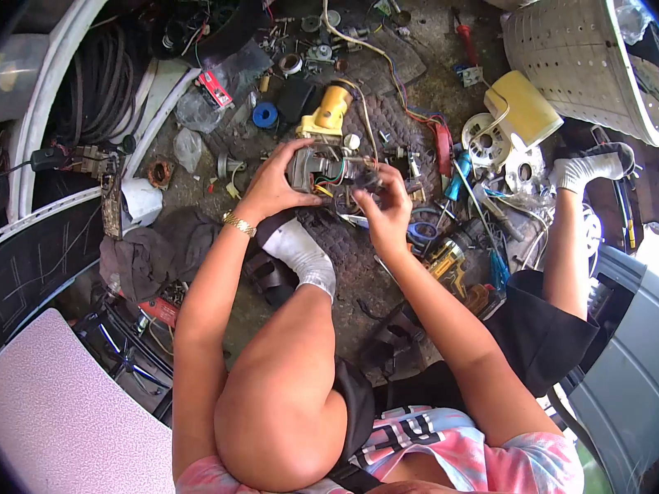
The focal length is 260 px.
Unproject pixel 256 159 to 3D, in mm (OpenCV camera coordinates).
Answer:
(-157, -186, 507)

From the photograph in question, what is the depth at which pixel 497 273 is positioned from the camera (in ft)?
1.750

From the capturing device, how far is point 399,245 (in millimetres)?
351

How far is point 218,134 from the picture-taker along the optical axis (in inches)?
19.66

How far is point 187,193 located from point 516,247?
0.849m

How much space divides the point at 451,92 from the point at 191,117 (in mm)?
585

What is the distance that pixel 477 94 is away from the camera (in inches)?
16.07

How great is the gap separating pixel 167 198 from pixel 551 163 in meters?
1.005

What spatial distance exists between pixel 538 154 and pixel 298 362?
652mm

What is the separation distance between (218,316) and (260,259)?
236 millimetres

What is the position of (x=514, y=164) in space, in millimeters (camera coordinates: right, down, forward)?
(414, -186, 438)

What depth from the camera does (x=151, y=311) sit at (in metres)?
0.568

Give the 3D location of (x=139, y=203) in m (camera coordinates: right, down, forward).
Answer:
(-0.446, -0.103, 0.467)

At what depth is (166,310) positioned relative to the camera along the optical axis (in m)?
0.559

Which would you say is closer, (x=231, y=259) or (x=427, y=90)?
(x=231, y=259)

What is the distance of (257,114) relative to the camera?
45.2 centimetres

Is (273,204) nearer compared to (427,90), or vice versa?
(273,204)

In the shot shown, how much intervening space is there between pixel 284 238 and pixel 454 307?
12.72 inches

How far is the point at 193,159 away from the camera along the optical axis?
0.509 metres

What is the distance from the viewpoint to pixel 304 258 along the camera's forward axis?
48.7 cm
